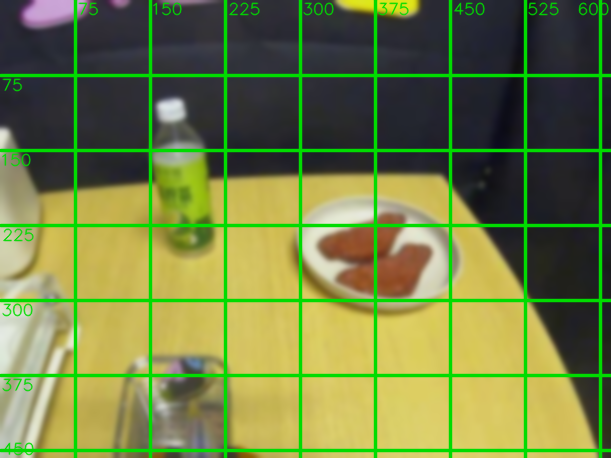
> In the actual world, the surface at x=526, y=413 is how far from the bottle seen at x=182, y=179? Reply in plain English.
The real-world distance between the surface at x=526, y=413 and the bottle seen at x=182, y=179 is approximately 45.3 cm.
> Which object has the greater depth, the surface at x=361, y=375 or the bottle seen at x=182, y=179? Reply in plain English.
Comparing the surface at x=361, y=375 with the bottle seen at x=182, y=179, the object at greater depth is the bottle seen at x=182, y=179.
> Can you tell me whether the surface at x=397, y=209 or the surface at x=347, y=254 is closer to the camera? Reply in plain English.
Of the surface at x=347, y=254 and the surface at x=397, y=209, the one nearer the lens is the surface at x=347, y=254.
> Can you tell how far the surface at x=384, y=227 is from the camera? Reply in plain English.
The distance from the camera to the surface at x=384, y=227 is 56.9 cm.
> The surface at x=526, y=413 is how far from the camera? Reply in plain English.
Measured from the camera, the surface at x=526, y=413 is 35.0 cm away.
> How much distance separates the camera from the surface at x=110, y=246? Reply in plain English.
From the lens, the surface at x=110, y=246 is about 53.7 cm away.
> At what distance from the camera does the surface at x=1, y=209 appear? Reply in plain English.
The camera's distance to the surface at x=1, y=209 comes out to 42.4 cm.
